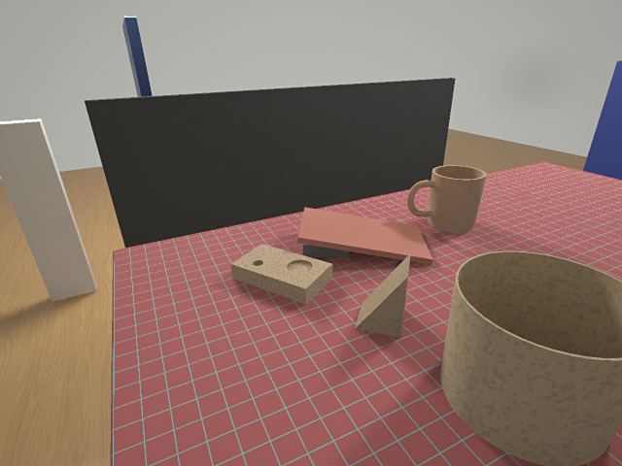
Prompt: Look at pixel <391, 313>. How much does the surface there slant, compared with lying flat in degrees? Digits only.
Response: 90

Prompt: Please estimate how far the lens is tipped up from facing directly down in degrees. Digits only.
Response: 64

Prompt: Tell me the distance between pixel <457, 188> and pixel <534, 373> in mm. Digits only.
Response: 345

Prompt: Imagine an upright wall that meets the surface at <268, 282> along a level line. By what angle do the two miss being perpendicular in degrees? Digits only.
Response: 89

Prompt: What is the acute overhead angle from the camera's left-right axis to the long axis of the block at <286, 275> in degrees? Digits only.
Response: 31

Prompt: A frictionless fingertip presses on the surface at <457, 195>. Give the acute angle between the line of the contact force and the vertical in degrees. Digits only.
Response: 89

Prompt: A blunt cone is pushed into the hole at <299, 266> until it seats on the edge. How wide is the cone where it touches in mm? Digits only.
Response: 30

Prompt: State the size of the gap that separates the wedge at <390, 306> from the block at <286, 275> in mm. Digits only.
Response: 51

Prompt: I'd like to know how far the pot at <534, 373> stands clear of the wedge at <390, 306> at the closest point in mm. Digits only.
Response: 42

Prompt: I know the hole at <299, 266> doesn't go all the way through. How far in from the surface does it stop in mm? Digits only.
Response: 4

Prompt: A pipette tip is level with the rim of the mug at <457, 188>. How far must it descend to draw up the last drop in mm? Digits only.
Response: 79

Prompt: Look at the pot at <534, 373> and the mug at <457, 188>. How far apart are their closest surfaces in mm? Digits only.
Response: 228

